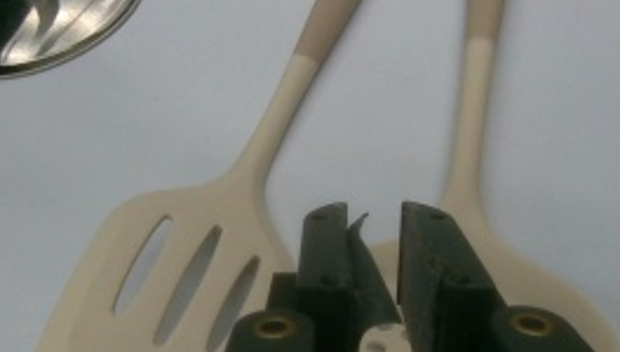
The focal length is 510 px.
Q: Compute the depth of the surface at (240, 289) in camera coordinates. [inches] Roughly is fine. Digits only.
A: 8
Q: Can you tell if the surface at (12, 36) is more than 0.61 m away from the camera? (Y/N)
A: N.
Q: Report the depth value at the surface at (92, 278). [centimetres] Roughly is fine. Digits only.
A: 17
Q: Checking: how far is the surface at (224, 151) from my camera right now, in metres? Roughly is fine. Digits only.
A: 0.26
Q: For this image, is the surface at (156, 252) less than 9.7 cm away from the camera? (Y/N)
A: N.
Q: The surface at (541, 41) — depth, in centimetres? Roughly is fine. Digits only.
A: 27
